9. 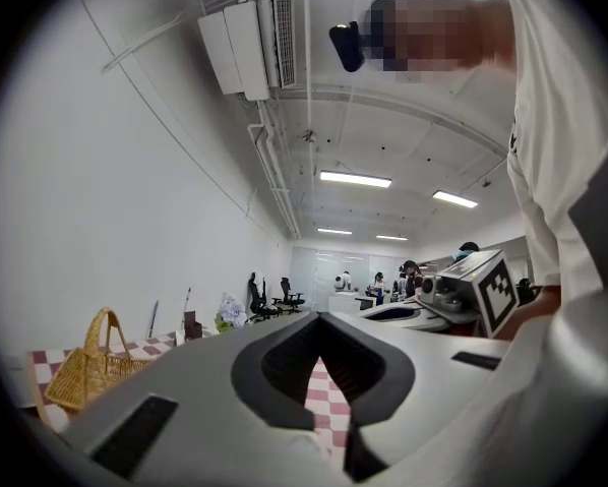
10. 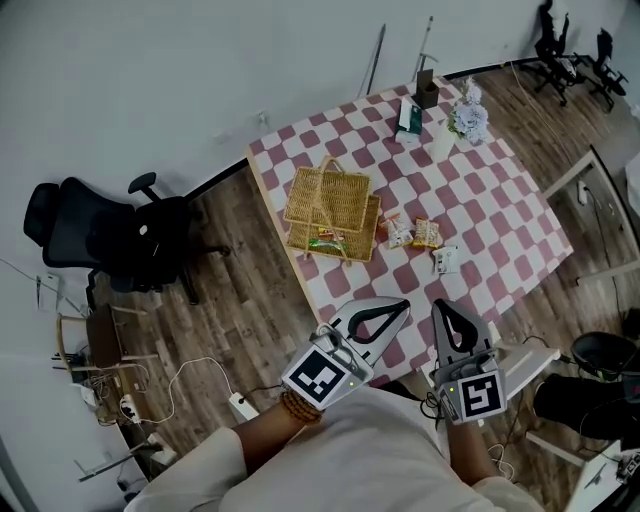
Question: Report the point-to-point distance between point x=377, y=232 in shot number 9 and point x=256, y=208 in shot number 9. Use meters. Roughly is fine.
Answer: I'd say 3.6 metres.

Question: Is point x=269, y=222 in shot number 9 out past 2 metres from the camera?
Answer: yes

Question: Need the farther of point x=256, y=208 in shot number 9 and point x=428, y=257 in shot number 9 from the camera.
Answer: Point x=428, y=257 in shot number 9 is the more distant one.

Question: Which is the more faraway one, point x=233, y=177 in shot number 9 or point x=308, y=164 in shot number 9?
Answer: Point x=308, y=164 in shot number 9, I'd say.

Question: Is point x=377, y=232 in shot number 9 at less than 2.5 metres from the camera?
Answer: no

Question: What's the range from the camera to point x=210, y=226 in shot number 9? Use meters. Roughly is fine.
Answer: 1.6 metres, roughly.

